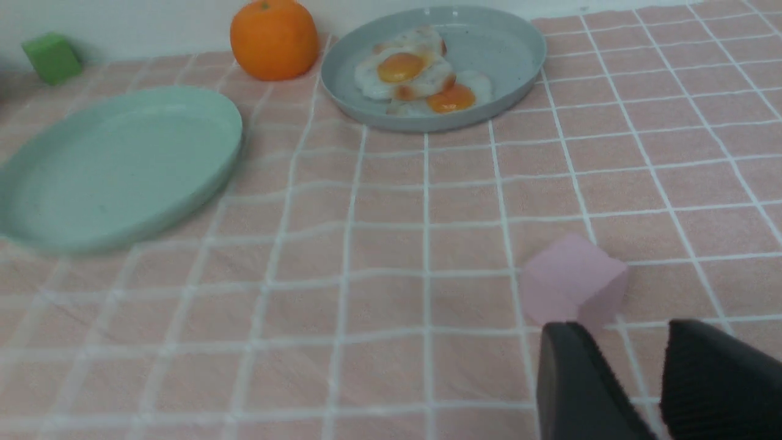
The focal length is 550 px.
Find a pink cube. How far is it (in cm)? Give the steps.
Pixel: (574, 278)
Edge pixels: (529, 261), (615, 314)
Span in pixels = sqrt((615 - 529)**2 + (314 - 261)**2) = 101 px
Actual span ~ 4.9 cm
Distance from the camera = focal length * actual span / span in pixels = 550 * 4.9 / 101 = 26.7 cm
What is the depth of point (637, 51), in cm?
46.0
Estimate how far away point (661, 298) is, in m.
0.281
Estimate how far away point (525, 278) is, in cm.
26.8
